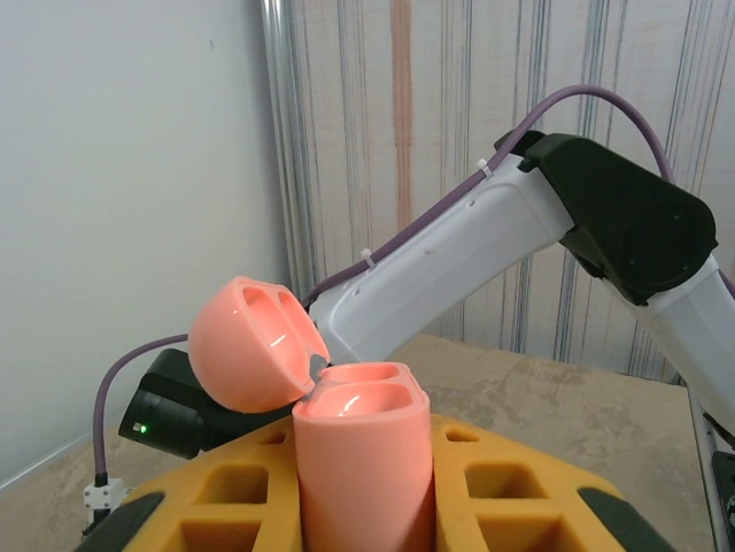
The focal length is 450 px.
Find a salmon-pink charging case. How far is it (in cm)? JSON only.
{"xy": [254, 338], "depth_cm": 6.2}
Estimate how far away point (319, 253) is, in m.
0.98
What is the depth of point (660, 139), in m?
0.62
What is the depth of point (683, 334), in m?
0.31
